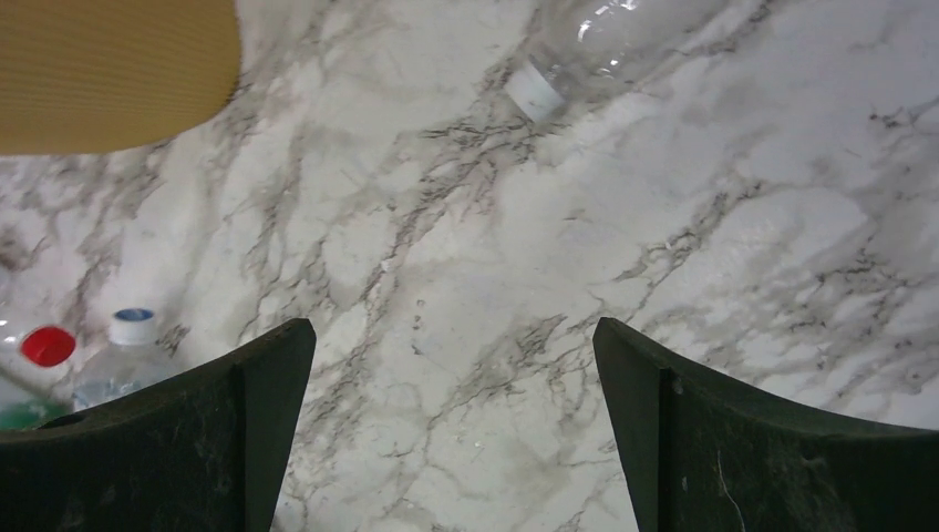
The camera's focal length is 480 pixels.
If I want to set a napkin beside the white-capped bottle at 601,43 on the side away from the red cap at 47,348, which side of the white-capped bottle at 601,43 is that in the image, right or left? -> right
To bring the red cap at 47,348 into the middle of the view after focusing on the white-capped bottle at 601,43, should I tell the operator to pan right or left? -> left
